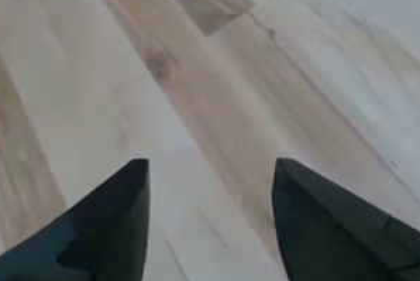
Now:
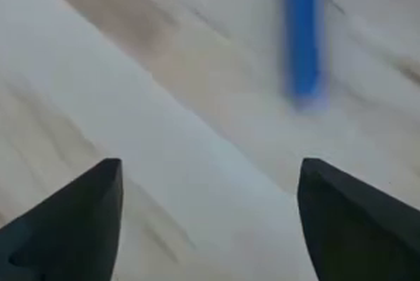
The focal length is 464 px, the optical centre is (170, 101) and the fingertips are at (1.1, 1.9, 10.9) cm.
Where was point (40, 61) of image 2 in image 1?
[378, 1]
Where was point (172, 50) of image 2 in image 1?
out of view
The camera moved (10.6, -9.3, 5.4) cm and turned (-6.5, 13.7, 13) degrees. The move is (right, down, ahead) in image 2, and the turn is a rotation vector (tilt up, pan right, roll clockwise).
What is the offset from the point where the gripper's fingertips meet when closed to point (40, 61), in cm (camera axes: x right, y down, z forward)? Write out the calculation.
In image 1: (378, 1)
Lens distortion: small
Without the rotation = (378, 1) rotated by (6.5, -13.7, -13) degrees = (229, -78)
Disparity in x = 229 - 40 = 189 px
Pixels from centre = 229 - 170 = 59 px
Depth = (focal length * move right - pixels from centre * move ahead) / disparity = (464 * 10.6 - 59 * 5.4) / 189 = (4918.4 - 318.6) / 189 = 4599.8 / 189 = 24.3 cm
Right of the camera = (x - centre x) * depth / focal length = (40 - 170) * 24.3 / 464 = -6.8 cm
Down from the camera = (y - centre y) * depth / focal length = (61 - 101) * 24.3 / 464 = -2.1 cm
From the fingertips = (right, down, depth) - fingertips = (-6.8, -2.1, 24.3) - (1.1, 1.9, 10.9) = (-7.9, -4.0, 13.4) cm
Between the fingers? no
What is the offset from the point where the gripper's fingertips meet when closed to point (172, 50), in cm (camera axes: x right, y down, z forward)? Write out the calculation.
In image 1: out of view, so can't triangulate
Depth ~ 23.2 cm
Right of the camera = (x - centre x) * depth / focal length = (172 - 170) * 23.2 / 464 = 0.1 cm
Down from the camera = (y - centre y) * depth / focal length = (50 - 101) * 23.2 / 464 = -2.6 cm
From the fingertips = (right, down, depth) - fingertips = (0.1, -2.6, 23.2) - (1.1, 1.9, 10.9) = (-1.0, -4.5, 12.3) cm
Between the fingers? no
